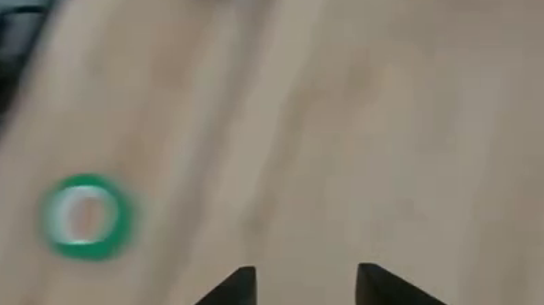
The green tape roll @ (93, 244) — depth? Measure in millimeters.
303

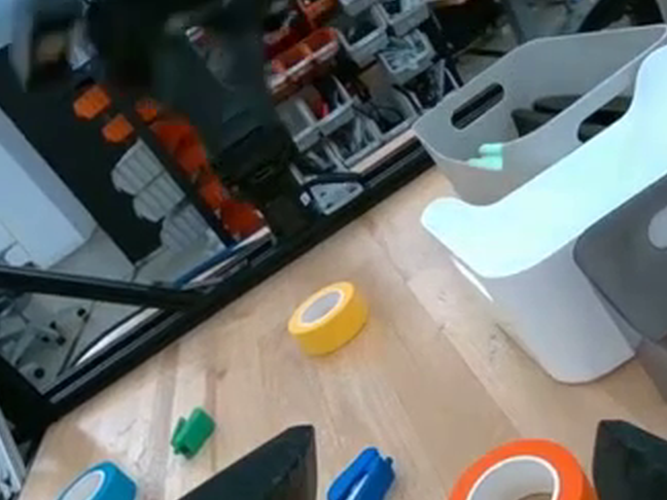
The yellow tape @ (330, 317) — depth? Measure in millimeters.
509

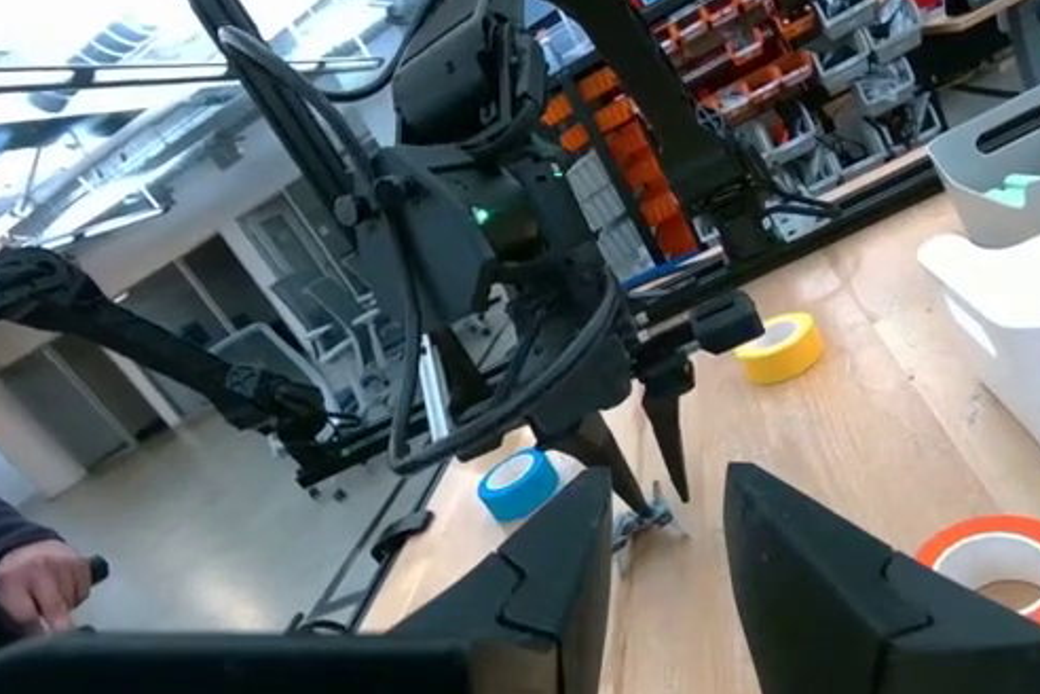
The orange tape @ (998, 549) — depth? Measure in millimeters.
261

